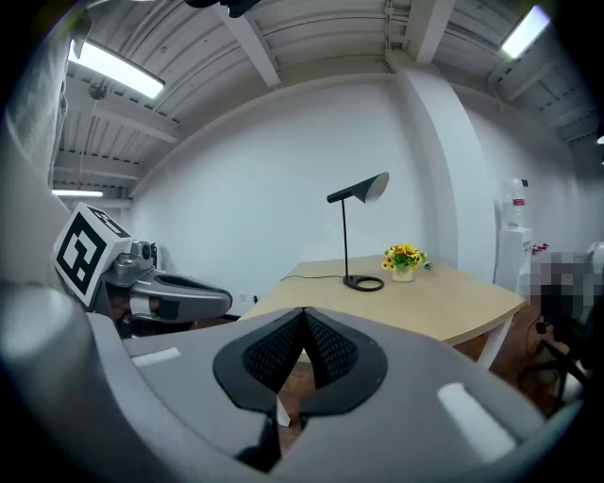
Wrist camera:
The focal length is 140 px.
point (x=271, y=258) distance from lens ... 135.5cm
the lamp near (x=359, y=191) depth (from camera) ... 52.7cm
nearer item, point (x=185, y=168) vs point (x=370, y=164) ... Point (x=370, y=164)
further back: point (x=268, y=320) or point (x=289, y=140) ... Point (x=289, y=140)
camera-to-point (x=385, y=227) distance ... 108.9cm
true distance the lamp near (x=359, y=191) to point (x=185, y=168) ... 230.6cm
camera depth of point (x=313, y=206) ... 121.4cm
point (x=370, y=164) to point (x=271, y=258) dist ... 124.4cm
